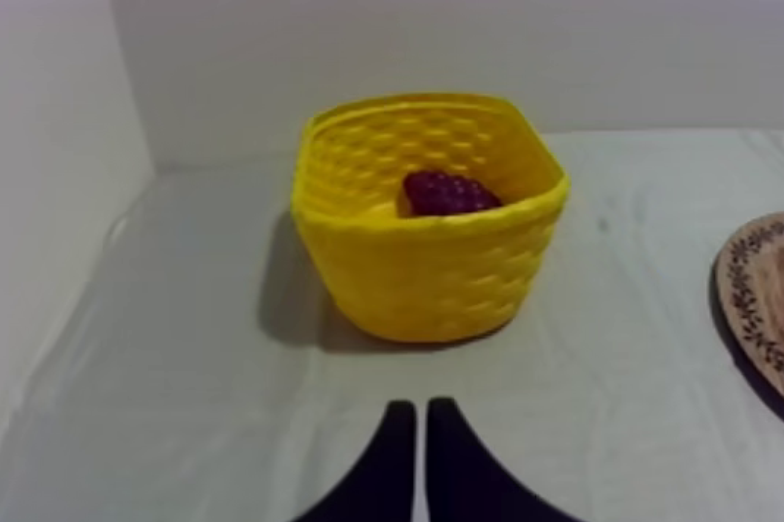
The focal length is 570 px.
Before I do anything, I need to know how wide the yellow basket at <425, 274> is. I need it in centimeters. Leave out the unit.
16.7
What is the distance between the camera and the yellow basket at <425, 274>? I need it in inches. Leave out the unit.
14.0
